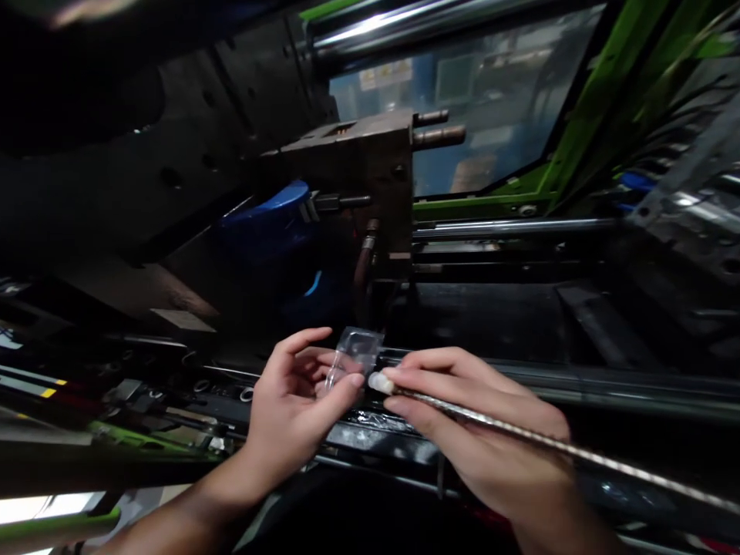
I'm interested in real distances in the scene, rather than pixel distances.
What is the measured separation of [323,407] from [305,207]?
282 mm

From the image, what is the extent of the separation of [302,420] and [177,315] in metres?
0.223

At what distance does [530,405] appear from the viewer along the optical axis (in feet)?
0.514

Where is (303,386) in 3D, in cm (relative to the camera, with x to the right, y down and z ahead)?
(-6.3, 13.4, 22.0)

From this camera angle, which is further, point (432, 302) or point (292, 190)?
point (432, 302)

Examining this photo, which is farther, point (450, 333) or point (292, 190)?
point (450, 333)

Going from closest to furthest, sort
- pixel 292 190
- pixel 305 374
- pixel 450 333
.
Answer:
pixel 305 374
pixel 292 190
pixel 450 333

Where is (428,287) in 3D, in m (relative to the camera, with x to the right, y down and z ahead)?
(0.238, 0.056, 1.099)

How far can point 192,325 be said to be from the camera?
286 mm

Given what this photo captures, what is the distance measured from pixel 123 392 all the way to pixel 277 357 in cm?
65.8

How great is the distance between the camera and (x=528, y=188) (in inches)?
40.59

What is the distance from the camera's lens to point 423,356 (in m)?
0.189

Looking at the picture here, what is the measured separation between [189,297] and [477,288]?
1.043 m

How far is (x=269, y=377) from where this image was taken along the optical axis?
0.613 feet

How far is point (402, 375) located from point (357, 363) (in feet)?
0.273

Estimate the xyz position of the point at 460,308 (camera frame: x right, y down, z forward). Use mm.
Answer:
(343, 161, 1040)

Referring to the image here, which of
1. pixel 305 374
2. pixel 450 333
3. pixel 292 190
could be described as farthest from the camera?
pixel 450 333

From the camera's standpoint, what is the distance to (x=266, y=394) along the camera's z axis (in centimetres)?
18.2

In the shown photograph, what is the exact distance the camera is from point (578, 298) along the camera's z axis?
0.960 meters

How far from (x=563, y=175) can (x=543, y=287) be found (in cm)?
52.9

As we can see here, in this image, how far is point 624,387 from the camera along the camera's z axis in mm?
450

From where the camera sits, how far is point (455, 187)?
2.720m
